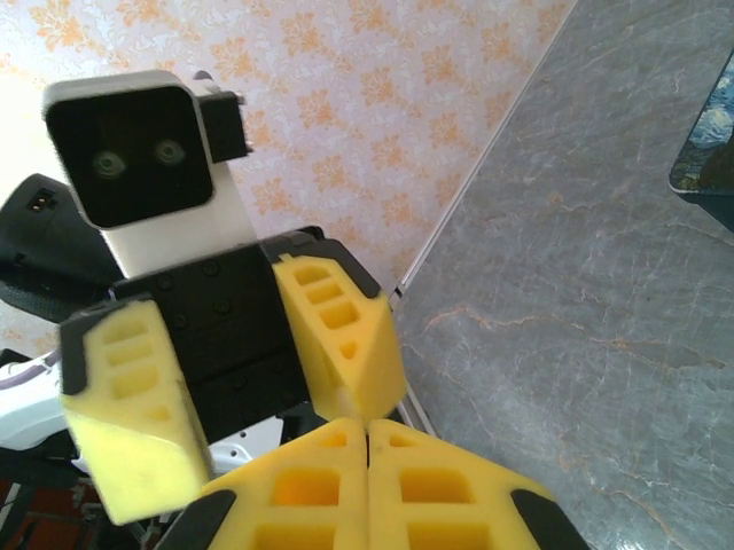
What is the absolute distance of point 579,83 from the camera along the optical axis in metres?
0.51

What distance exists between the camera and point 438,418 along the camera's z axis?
487mm

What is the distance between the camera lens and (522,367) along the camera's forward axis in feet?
1.36

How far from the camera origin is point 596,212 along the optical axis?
0.41 meters

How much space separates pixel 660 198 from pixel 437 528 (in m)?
0.39

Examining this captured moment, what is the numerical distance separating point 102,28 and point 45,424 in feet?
1.51

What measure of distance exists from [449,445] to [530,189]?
0.48 metres

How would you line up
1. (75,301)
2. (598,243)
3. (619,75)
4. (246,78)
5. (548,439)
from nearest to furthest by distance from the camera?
(75,301) < (548,439) < (598,243) < (619,75) < (246,78)

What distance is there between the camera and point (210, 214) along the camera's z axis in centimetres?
16.2

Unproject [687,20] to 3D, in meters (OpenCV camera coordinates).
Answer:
(0.290, -0.231, 0.408)

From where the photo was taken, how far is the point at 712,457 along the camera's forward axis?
0.26 meters

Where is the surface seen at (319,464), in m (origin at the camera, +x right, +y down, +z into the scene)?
(-0.008, 0.031, 0.071)

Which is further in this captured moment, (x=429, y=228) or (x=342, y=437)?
(x=429, y=228)

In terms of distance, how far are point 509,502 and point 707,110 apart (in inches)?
12.10

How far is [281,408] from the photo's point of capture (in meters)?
0.18

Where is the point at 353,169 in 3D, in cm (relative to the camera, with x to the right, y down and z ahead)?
(-2.7, -15.5, 68.1)

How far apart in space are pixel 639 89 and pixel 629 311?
226 millimetres

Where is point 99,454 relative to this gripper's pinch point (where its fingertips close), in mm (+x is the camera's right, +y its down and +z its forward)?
(-61, 5, 5)

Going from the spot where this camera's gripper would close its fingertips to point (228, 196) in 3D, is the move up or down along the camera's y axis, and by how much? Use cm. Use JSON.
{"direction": "up", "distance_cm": 6.2}

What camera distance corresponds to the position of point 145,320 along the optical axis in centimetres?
12.7

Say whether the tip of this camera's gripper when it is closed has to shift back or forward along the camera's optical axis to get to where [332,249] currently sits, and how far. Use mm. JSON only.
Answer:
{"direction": "forward", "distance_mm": 65}

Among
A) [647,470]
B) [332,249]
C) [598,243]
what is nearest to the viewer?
[332,249]

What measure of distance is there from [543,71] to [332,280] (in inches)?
22.22

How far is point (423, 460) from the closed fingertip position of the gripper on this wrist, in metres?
0.02

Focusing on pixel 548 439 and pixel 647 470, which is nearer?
pixel 647 470

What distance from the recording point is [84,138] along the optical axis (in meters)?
0.13

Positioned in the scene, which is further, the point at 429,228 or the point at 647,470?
the point at 429,228
